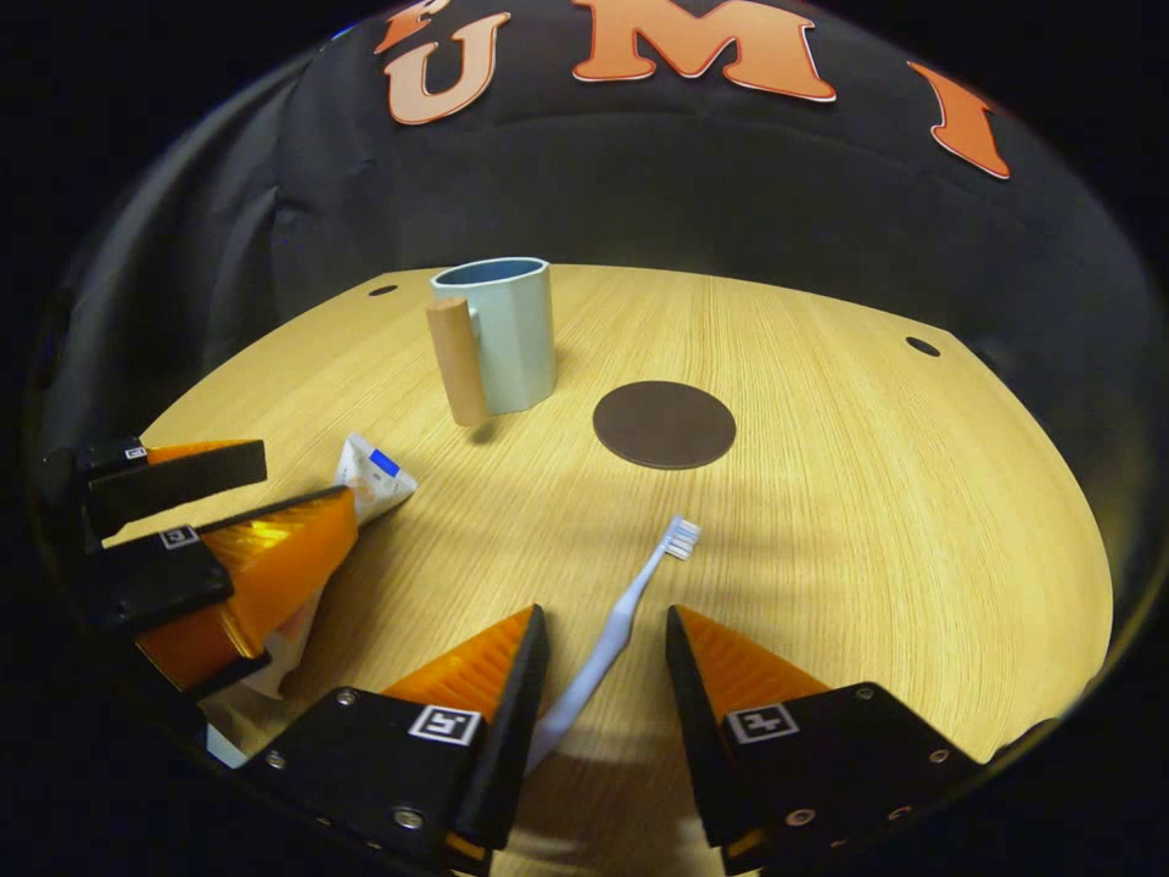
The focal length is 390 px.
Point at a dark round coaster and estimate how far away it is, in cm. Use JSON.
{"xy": [664, 424], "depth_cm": 23.7}
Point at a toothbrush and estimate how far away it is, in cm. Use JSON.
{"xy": [680, 537], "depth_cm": 17.1}
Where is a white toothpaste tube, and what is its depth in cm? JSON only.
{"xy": [382, 485], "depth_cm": 17.7}
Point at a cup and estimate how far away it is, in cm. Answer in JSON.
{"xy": [491, 308], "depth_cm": 20.1}
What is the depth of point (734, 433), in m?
0.230
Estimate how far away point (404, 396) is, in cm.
27.5
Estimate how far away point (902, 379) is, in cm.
28.9
